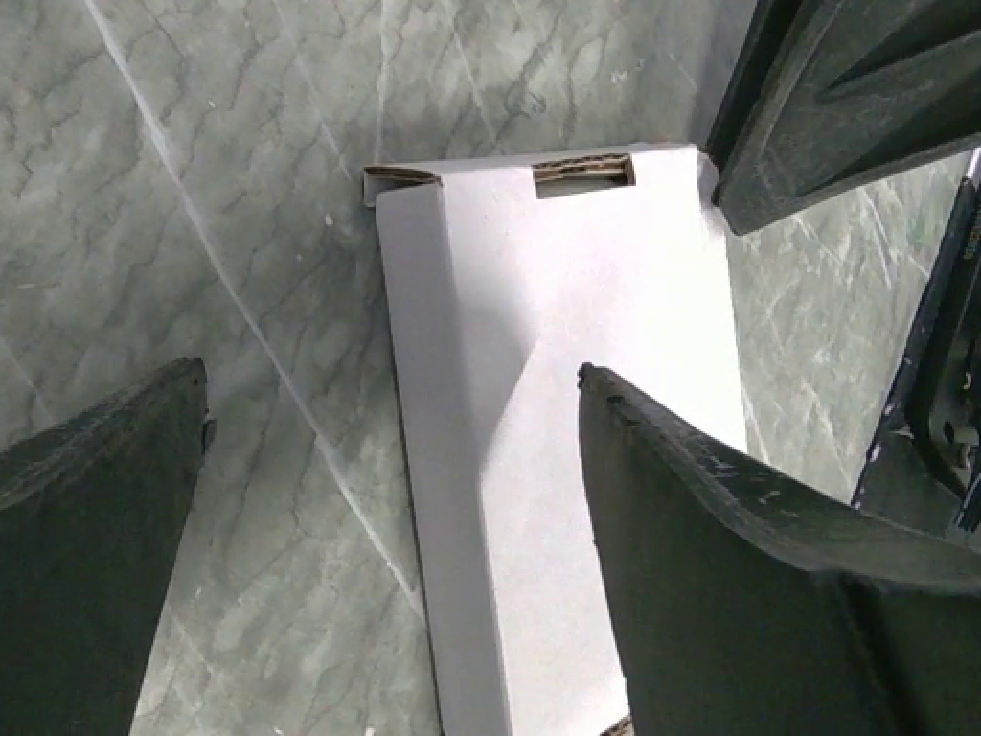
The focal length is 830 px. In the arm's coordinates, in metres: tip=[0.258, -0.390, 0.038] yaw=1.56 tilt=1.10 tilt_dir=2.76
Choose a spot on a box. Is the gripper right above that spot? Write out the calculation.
Box: pixel (554, 252)
Going straight down, the gripper lands at: (318, 374)
Error right in the picture ≈ 0.038 m
Error up in the picture ≈ 0.025 m
Picture right, in the arm's axes = (cos(yaw), sin(yaw)) = (cos(1.56), sin(1.56)) = (0.011, 1.000)
Picture up, in the arm's axes = (-sin(yaw), cos(yaw)) = (-1.000, 0.011)
Move = error right · picture right + error up · picture up = 0.038 · (0.011, 1.000) + 0.025 · (-1.000, 0.011) = (-0.025, 0.038) m
Goal = tip + move = (0.258, -0.390) + (-0.025, 0.038) = (0.233, -0.352) m
Distance to move = √((-0.025)² + 0.038²) = 0.045 m
Lined up (within 0.02 m)? 0.045 ≥ 0.02, so no
